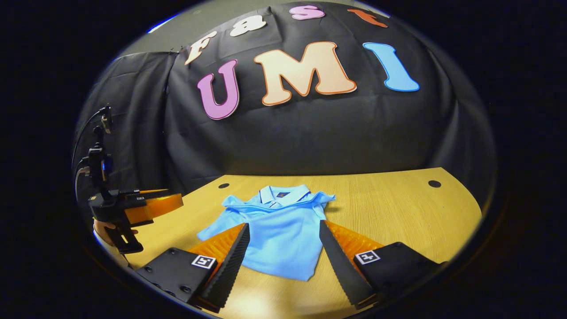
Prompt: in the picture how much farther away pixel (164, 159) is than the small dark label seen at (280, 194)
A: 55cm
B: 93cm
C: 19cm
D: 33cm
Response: C

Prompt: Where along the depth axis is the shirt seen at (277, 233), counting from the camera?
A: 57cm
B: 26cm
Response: B

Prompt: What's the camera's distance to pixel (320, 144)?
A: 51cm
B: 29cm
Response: A

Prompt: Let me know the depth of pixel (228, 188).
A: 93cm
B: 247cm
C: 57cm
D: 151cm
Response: C

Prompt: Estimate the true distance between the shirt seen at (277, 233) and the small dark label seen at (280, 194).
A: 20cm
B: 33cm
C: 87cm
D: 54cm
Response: A

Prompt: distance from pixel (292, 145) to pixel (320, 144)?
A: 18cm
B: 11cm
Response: B

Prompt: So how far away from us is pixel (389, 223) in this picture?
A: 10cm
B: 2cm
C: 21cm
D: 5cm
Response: C

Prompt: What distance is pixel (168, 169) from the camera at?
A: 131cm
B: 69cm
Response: B

